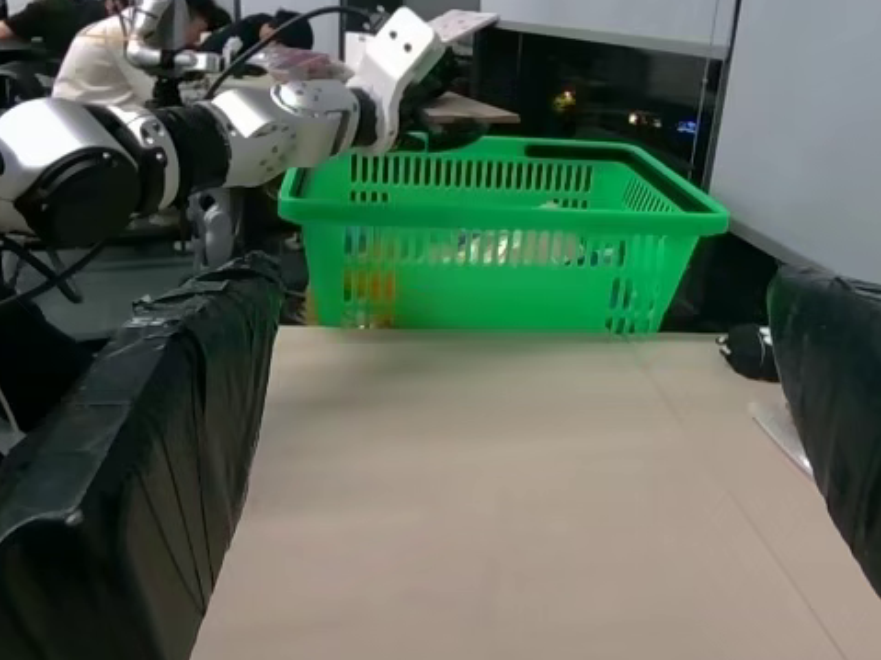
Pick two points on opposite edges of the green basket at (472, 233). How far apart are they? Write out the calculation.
True span ≈ 34.1 cm
Endpoints: (303, 229), (695, 239)
Span in pixels = √((695 − 303)² + (239 − 229)²) = 392 px
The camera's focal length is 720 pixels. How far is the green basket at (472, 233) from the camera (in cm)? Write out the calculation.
Distance from the camera = focal length × true span / span in pixels = 720 × 34.1 / 392 = 62.6 cm
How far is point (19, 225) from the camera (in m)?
0.36
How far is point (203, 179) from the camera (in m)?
0.43
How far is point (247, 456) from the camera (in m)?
0.09
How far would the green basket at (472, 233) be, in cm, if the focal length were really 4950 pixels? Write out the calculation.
Distance from the camera = focal length × true span / span in pixels = 4950 × 34.1 / 392 = 430.6 cm
